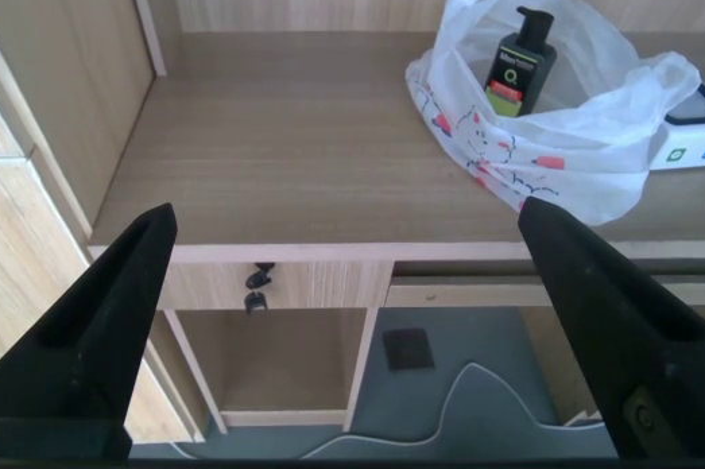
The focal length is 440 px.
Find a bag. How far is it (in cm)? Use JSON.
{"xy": [574, 144], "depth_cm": 40.0}
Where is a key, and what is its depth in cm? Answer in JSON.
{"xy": [259, 282], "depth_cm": 49.0}
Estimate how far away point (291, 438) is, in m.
1.013
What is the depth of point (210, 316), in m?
0.827
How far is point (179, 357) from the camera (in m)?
0.750
